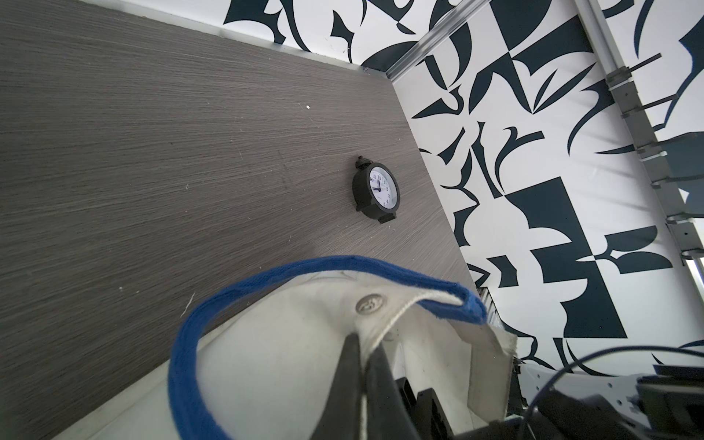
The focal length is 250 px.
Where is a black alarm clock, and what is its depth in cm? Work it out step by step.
Location: (375, 187)
Opposite edges: (372, 218), (380, 163)
Size in pixels = √((380 − 372)² + (218 − 163)²) = 56 px
Physical size ≈ 10.8 cm
Depth = focal length × physical size / size in pixels = 250 × 10.8 / 56 = 48.2 cm
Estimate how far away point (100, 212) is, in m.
0.231
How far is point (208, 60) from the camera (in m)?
0.355
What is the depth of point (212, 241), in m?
0.289
